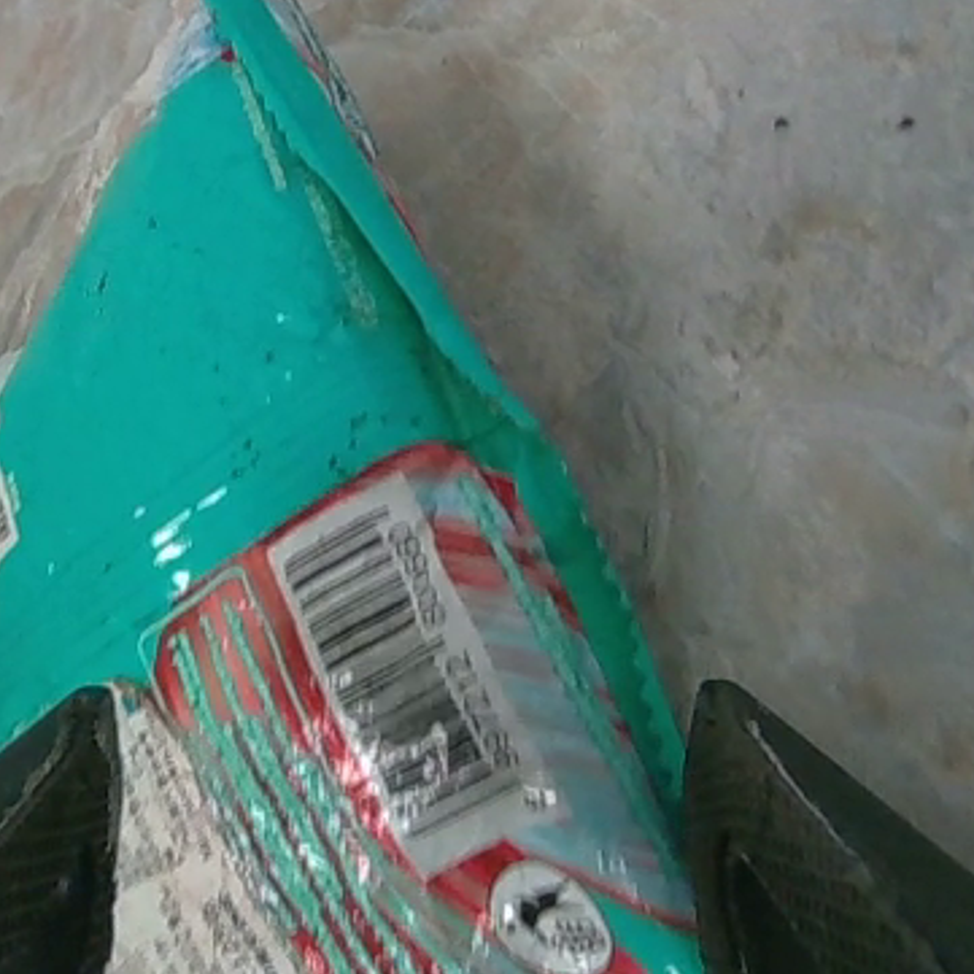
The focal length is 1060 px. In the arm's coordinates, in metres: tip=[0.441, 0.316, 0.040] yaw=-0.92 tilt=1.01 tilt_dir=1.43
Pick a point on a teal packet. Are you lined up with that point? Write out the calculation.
Teal packet: at (184, 408)
Spot straight below the gripper: (405, 740)
Offset right in the picture ≈ -0.029 m
Offset up in the picture ≈ 0.033 m
Picture right, in the arm's axes = (cos(yaw), sin(yaw)) = (cos(-0.92), sin(-0.92)) = (0.606, -0.796)
Picture up, in the arm's axes = (-sin(yaw), cos(yaw)) = (0.796, 0.606)
Move = offset right * picture right + offset up * picture up = -0.029 * (0.606, -0.796) + 0.033 * (0.796, 0.606) = (0.009, 0.043) m
Target = tip + move = (0.441, 0.316) + (0.009, 0.043) = (0.450, 0.359) m
Length of the move = sqrt(0.009^2 + 0.043^2) = 0.044 m
Lined up (within 0.02 m)? 0.044 >= 0.02, so no
